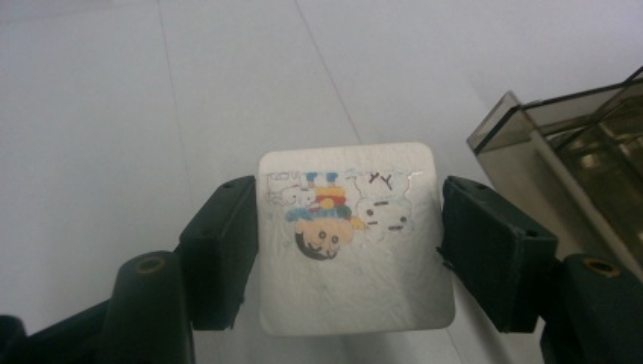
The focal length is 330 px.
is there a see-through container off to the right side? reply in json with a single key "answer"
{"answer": "yes"}
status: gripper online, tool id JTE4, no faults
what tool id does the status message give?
the tool id is JTE4.
Let me know the depth of the surface at (193, 75). Report lengths in centimeters. Use a full sentence.
The estimated depth of the surface at (193, 75) from the camera is 19.5 cm.
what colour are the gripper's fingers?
black
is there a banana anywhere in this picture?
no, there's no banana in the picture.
